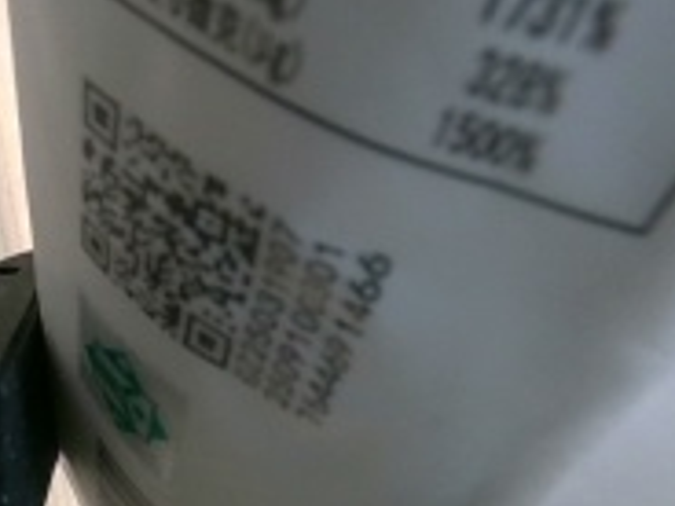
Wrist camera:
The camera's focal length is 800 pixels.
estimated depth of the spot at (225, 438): 6.4 cm
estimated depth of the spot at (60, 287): 6.8 cm
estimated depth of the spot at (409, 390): 5.5 cm
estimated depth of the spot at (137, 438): 7.0 cm
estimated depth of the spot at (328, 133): 4.7 cm
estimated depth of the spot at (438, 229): 4.8 cm
